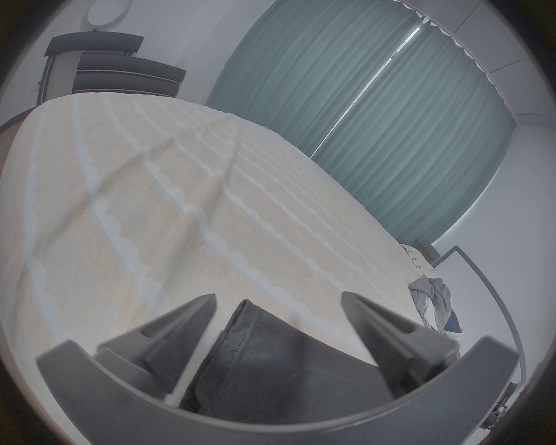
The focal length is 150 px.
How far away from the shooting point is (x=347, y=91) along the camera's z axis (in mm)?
1064

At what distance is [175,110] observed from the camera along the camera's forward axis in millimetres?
314

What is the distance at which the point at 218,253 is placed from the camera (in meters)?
0.137

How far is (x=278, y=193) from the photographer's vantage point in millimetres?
304

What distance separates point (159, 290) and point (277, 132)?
172.9 centimetres

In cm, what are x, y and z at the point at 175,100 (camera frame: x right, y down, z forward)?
(-34.1, -41.2, 35.8)

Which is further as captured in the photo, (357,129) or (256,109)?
(256,109)

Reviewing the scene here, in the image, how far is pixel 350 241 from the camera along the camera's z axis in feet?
1.189

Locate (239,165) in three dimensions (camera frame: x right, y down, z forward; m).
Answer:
(-0.075, -0.117, 0.292)

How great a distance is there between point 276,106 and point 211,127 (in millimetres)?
1402

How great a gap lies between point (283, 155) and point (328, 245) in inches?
18.65

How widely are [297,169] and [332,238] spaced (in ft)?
1.137

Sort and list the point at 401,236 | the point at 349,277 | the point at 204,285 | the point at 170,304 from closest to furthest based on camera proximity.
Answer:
the point at 170,304 → the point at 204,285 → the point at 349,277 → the point at 401,236

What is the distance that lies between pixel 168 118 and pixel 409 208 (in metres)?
1.944

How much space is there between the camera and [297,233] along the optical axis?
24.4cm

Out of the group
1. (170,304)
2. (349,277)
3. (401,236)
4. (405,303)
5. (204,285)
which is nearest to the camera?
(170,304)

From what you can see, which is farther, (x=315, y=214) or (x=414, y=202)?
(x=414, y=202)

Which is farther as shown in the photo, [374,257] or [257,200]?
[374,257]

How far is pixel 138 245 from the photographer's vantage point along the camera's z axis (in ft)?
0.306

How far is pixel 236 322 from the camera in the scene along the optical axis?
0.098 m

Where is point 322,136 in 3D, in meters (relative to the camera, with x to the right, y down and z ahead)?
(0.455, -0.857, 1.338)

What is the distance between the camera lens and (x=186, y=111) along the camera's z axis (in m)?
0.355

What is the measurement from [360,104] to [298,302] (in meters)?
1.709
